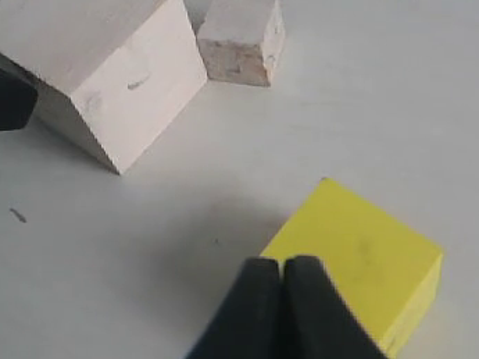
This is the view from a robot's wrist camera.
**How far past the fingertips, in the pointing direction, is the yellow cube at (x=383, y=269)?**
135 millimetres

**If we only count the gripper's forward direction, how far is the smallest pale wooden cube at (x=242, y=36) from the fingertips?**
272 millimetres

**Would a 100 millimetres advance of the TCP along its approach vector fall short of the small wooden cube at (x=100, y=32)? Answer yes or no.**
yes

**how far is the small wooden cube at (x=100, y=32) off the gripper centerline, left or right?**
85 millimetres left

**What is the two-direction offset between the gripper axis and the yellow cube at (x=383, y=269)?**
45 millimetres right, 79 millimetres down

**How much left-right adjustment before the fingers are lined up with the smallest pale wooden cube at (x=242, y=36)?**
15 millimetres left

